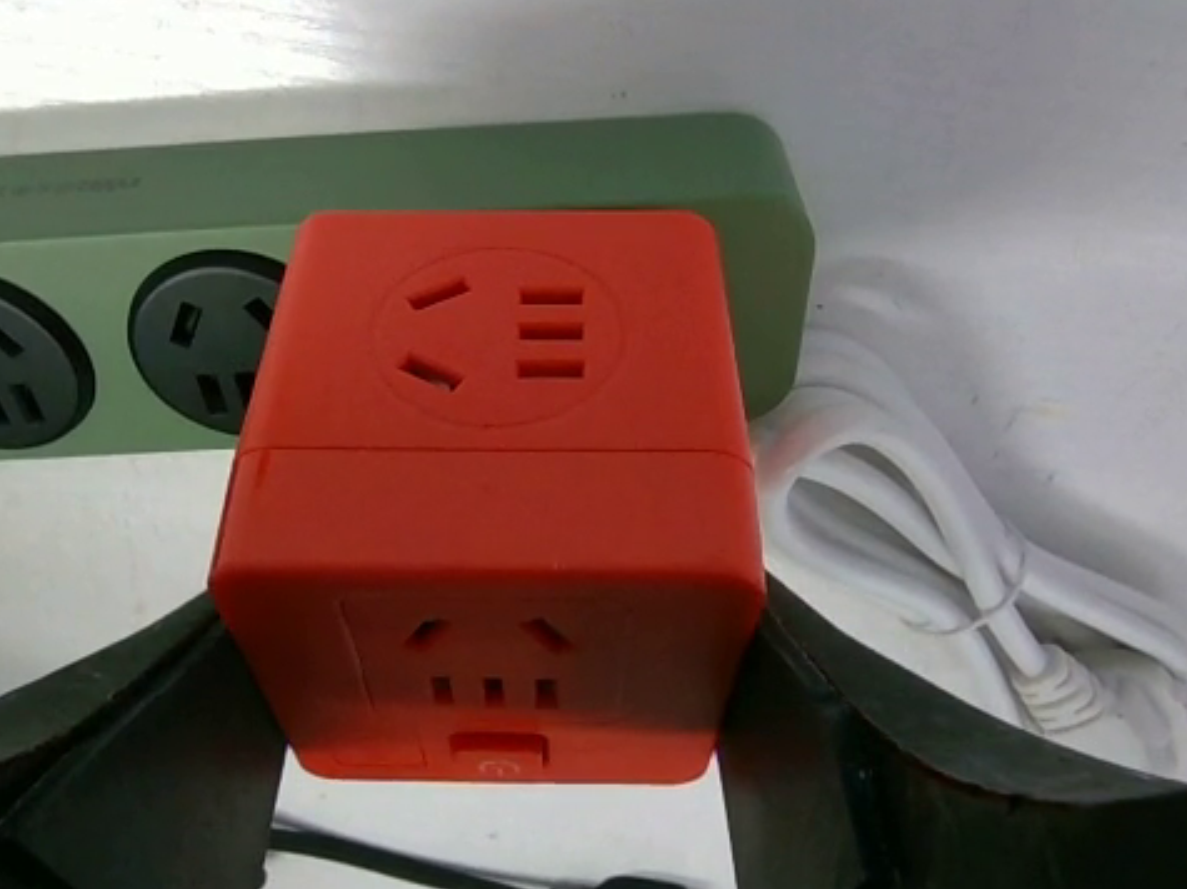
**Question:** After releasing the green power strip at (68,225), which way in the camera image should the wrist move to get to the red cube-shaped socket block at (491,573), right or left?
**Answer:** Right.

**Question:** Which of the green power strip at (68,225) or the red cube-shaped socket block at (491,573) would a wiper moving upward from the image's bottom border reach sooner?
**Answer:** The red cube-shaped socket block.

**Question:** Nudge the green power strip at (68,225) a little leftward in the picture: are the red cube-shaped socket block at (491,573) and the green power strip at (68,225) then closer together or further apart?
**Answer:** Further apart.

